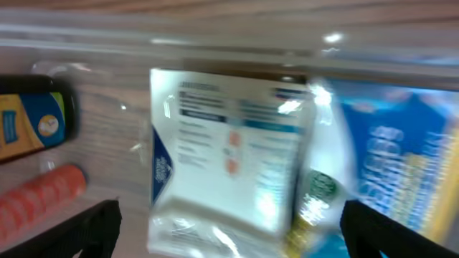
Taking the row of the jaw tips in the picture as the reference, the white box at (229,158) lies above it.
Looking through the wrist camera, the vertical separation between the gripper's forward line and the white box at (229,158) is 0.3 in up.
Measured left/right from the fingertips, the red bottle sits 4.9 in to the left.
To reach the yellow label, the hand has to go left.
